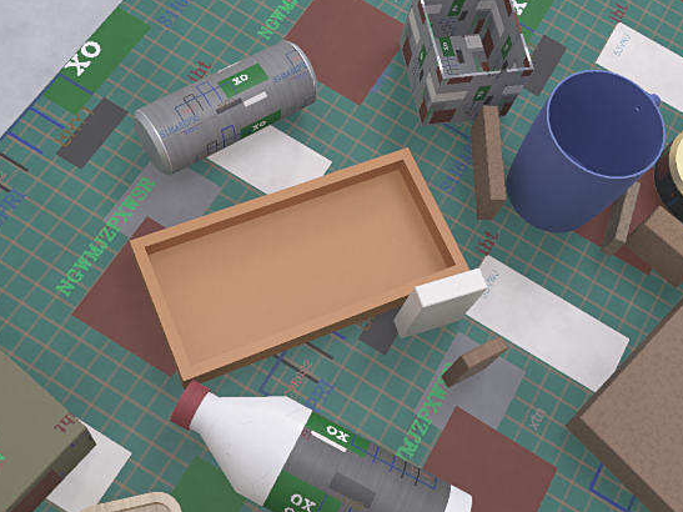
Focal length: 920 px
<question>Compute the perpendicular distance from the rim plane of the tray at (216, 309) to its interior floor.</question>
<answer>1.7 centimetres</answer>
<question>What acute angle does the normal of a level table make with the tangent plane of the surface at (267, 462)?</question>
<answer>66 degrees</answer>
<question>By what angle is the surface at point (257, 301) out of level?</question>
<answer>0 degrees</answer>
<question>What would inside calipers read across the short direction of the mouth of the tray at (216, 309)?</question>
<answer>9.2 centimetres</answer>
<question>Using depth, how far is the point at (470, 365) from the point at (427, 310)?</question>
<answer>4.6 centimetres</answer>
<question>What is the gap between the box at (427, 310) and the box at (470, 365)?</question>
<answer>3.0 centimetres</answer>
